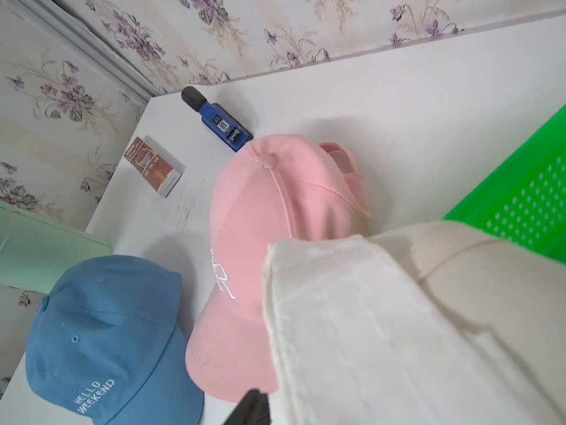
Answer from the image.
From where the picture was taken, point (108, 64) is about 0.76 meters away.
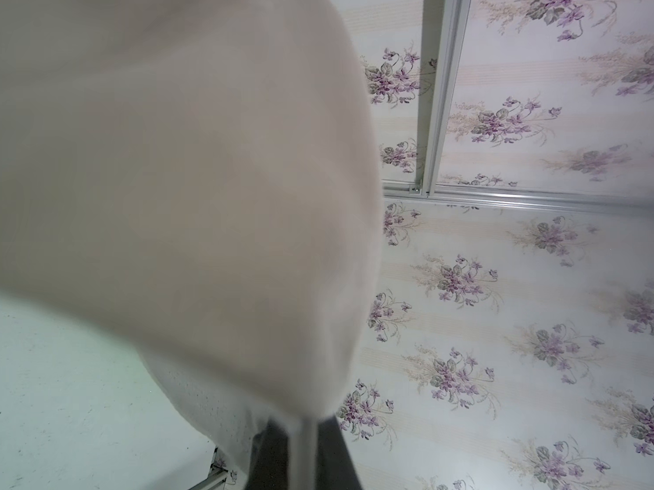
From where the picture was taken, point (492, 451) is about 0.66 meters away.
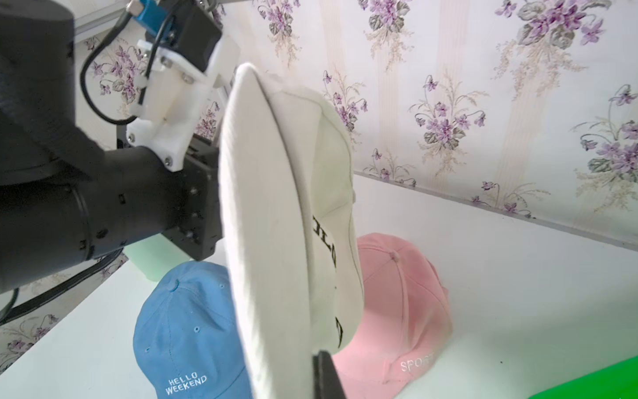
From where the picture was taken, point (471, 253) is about 0.49 meters away.
